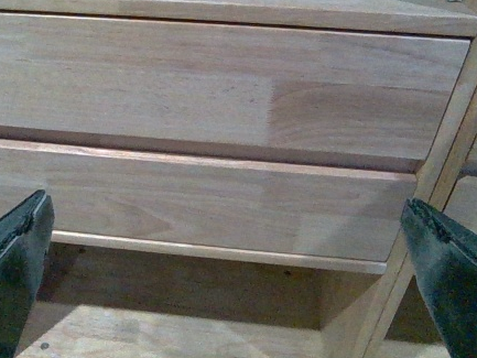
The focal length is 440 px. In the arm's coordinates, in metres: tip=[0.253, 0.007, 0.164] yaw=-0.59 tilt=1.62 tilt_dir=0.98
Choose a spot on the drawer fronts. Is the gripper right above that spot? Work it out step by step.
Drawer fronts: pixel (166, 84)
Spot straight below the gripper: (213, 343)
Gap right in the picture ≈ -0.023 m
Gap up in the picture ≈ 0.309 m
Picture right, in the arm's axes = (cos(yaw), sin(yaw)) = (cos(-0.59), sin(-0.59)) = (0.831, -0.556)
Picture up, in the arm's axes = (-sin(yaw), cos(yaw)) = (0.556, 0.831)
Move = gap right · picture right + gap up · picture up = -0.023 · (0.831, -0.556) + 0.309 · (0.556, 0.831) = (0.153, 0.270) m
Goal = tip + move = (0.253, 0.007) + (0.153, 0.270) = (0.406, 0.277) m
Distance to move = √(0.153² + 0.270²) = 0.310 m
Lined up (within 0.02 m)? 0.310 ≥ 0.02, so no
